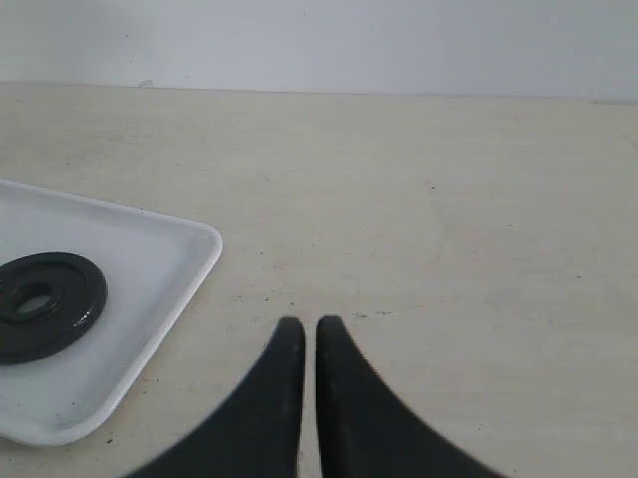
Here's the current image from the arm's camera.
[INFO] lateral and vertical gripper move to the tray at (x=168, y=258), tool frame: Left 12 centimeters; down 10 centimeters.
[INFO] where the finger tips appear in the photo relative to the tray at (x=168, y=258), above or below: Below.
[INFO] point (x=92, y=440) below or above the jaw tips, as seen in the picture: Below.
